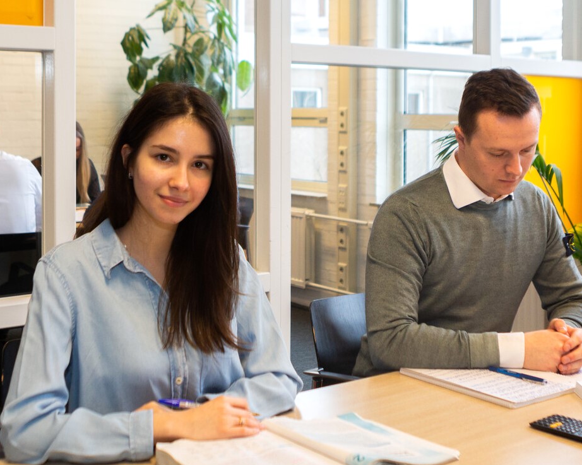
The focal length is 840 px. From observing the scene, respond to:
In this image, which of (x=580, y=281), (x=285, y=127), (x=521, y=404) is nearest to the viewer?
(x=521, y=404)

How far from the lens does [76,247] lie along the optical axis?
5.63ft

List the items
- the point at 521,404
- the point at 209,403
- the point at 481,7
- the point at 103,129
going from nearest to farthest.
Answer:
the point at 209,403
the point at 521,404
the point at 481,7
the point at 103,129

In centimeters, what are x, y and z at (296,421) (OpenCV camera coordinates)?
(1, 36, 159)

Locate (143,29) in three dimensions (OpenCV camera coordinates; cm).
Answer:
(-118, -162, 664)

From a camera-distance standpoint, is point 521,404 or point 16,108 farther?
point 16,108

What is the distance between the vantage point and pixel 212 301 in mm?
1781

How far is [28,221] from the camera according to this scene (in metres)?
2.73

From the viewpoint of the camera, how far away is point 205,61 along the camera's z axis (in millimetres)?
6125

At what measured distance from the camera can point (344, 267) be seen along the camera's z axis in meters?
3.73

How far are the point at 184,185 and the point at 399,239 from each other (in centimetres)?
78

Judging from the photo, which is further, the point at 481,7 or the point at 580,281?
the point at 481,7

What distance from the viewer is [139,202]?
1.79m

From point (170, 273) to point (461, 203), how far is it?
95 cm

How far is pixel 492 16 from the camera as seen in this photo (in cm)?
400

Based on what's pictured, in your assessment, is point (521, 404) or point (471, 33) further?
point (471, 33)

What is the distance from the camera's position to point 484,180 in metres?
2.36

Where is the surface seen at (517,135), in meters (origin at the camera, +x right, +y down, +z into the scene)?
(0.61, -0.26, 2.27)

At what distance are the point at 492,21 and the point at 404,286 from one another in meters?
2.23

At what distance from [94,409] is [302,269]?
182cm

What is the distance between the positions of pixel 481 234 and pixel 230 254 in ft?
2.82

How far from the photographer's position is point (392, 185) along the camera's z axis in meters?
3.81

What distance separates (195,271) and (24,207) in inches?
44.9
